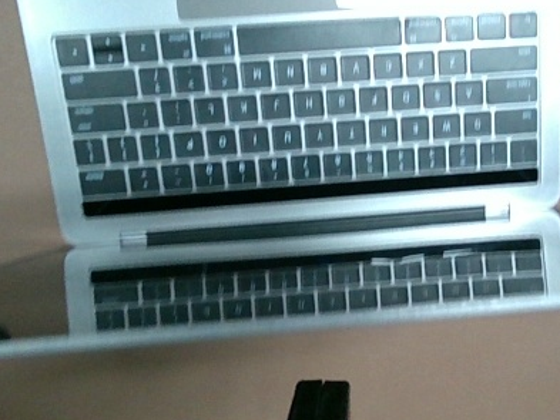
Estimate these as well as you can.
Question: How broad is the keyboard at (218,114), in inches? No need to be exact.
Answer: 4 inches

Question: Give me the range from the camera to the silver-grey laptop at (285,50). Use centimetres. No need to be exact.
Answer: 31 centimetres

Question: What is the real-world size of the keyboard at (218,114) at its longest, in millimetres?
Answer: 272 millimetres

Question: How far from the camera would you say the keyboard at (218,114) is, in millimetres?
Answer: 316 millimetres

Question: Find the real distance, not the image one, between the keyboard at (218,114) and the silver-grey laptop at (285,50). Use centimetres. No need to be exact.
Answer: 5 centimetres

